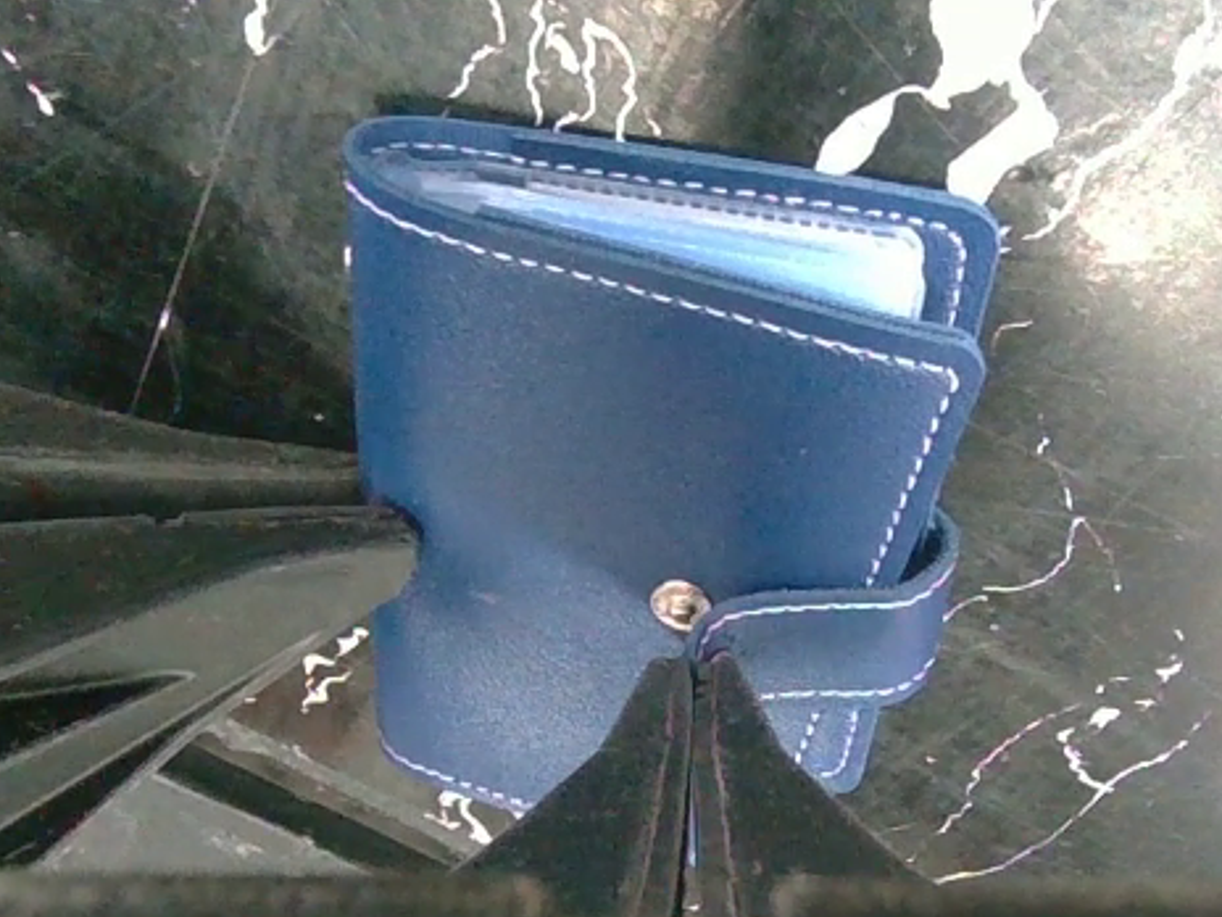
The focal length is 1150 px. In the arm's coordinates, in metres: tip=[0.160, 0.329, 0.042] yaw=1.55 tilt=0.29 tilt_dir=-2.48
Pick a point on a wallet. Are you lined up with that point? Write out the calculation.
Wallet: at (670, 362)
Spot straight below the gripper: (705, 631)
Offset right in the image ≈ -0.004 m
Offset up in the image ≈ 0.042 m
Image right, in the arm's axes = (cos(yaw), sin(yaw)) = (cos(1.55), sin(1.55)) = (0.021, 1.000)
Image up, in the arm's axes = (-sin(yaw), cos(yaw)) = (-1.000, 0.021)
Move = offset right · image right + offset up · image up = -0.004 · (0.021, 1.000) + 0.042 · (-1.000, 0.021) = (-0.042, -0.003) m
New position = tip + move = (0.160, 0.329) + (-0.042, -0.003) = (0.118, 0.326) m
Length of the move = √((-0.042)² + (-0.003)²) = 0.042 m
Lined up (within 0.02 m)? 0.042 ≥ 0.02, so no
